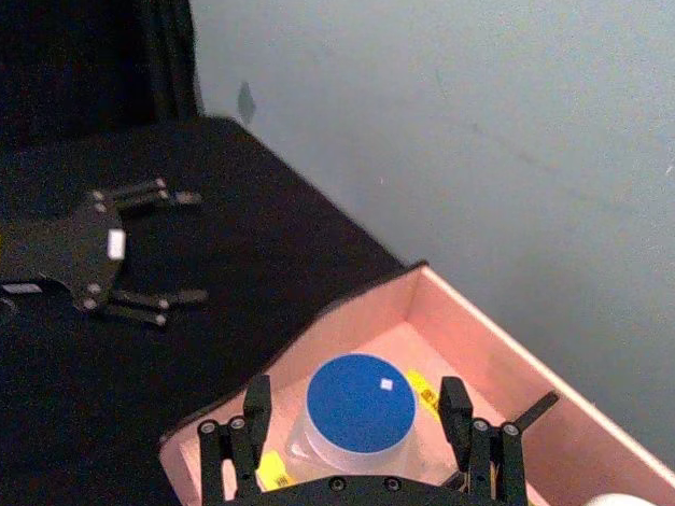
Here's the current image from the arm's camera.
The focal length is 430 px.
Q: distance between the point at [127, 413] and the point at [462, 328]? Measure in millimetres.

263 mm

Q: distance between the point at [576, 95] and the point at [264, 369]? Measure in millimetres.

267 mm

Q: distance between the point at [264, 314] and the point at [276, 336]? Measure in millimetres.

29 mm

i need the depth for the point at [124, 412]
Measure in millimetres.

330 mm

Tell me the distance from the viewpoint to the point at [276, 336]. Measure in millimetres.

401 mm

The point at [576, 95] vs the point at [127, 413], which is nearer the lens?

the point at [576, 95]

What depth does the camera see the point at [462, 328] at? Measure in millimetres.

265 mm

